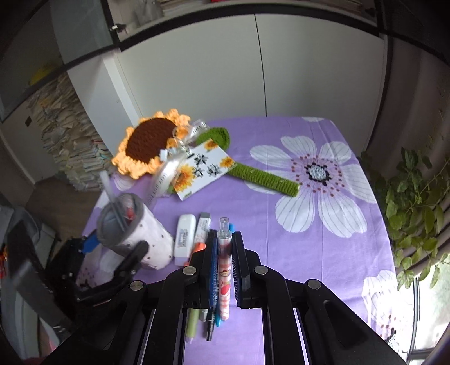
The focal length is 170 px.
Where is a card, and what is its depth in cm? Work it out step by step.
Position in the image: (208, 162)
Edges: (176, 181), (224, 151)
Apparent size = √((224 − 176)² + (181 − 151)²) = 57 px
Real size ≈ 9.9 cm
Depth = focal length × real size / apparent size = 170 × 9.9 / 57 = 29.5 cm
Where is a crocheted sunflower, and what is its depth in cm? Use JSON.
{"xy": [136, 159], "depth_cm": 33.1}
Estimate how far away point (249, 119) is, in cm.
42.3
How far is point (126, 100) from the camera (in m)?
0.556
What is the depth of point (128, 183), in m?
0.355
